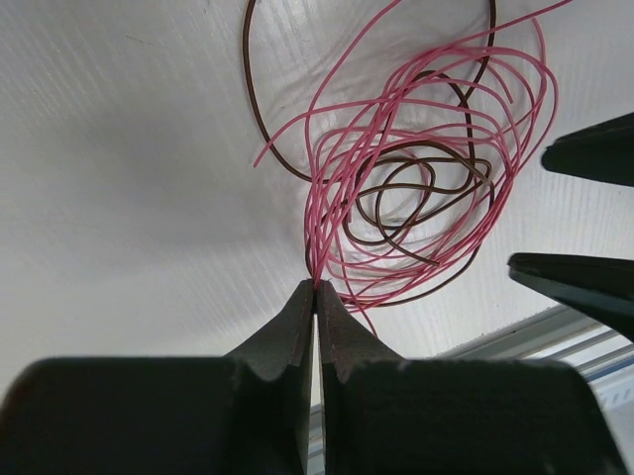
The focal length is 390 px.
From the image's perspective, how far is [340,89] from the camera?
0.138 m

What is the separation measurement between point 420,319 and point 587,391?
192 millimetres

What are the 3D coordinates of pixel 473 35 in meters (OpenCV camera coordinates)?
(0.060, -0.075, 0.136)

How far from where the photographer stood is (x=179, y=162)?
0.143 metres

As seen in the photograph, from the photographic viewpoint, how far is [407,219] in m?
0.174

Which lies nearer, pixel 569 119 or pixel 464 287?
pixel 569 119

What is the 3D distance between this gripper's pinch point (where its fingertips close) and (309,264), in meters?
0.026

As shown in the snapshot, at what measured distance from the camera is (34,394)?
3.3cm

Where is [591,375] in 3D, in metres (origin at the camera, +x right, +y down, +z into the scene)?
(0.219, 0.099, 0.289)

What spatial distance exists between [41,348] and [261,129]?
0.472 feet

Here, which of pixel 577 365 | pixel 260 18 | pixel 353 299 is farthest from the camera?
pixel 577 365

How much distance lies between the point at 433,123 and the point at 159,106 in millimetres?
100

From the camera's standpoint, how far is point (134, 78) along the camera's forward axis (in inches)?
4.92

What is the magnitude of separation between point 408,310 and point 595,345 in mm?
165

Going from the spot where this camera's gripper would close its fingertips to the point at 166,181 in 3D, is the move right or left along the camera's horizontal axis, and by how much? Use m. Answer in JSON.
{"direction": "left", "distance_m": 0.050}

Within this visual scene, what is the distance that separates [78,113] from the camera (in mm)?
128

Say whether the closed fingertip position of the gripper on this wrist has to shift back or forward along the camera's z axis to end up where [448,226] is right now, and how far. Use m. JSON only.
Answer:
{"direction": "forward", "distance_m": 0.032}

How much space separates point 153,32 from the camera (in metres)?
0.119

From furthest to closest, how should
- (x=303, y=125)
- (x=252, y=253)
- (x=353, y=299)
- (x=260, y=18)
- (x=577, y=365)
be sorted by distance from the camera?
(x=577, y=365)
(x=353, y=299)
(x=252, y=253)
(x=303, y=125)
(x=260, y=18)

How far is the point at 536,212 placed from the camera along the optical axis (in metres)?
0.187

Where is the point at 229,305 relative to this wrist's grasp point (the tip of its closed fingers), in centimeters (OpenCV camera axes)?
(-3.5, 1.1, 3.6)

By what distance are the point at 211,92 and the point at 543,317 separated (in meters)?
0.231

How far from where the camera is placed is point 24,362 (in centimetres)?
18.3

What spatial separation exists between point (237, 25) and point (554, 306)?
233 millimetres

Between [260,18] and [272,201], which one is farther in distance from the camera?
[272,201]

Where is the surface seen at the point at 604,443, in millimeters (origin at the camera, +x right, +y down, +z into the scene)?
(23, 15, 29)

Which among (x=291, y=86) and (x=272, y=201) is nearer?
(x=291, y=86)
